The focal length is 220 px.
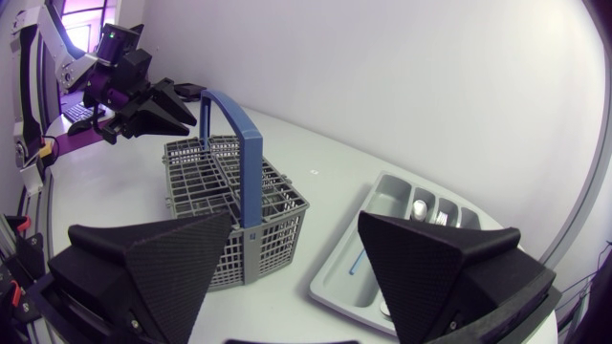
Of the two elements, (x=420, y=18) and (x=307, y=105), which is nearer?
(x=420, y=18)

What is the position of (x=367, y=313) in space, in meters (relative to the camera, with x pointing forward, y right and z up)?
(0.201, 0.083, -0.181)

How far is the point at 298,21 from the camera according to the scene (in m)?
0.729

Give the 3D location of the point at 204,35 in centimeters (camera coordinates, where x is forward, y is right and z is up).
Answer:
(107.4, -56.5, 76.2)

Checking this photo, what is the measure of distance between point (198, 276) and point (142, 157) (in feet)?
1.853

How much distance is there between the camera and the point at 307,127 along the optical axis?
86.6 centimetres

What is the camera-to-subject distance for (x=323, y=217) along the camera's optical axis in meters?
0.408

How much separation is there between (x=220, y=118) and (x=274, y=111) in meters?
0.243

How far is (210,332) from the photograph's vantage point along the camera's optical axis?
7.07 inches

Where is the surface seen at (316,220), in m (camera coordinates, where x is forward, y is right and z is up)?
(0.398, 0.037, -0.111)

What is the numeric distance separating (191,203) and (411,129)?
0.663m

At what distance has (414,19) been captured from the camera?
1.661ft

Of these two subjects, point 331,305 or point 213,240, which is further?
point 331,305

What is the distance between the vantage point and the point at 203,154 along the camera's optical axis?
1.003 ft

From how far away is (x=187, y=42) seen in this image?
119.2cm

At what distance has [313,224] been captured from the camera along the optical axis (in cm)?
38.6

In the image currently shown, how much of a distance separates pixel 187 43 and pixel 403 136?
1.424 meters

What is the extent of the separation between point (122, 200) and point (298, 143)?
53.8cm

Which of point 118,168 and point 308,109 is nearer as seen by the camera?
point 118,168

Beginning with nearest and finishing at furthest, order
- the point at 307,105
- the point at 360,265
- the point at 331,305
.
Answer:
the point at 331,305 → the point at 360,265 → the point at 307,105

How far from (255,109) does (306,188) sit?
637mm

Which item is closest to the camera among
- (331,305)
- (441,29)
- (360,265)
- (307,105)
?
(331,305)

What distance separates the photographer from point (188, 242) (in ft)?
0.208
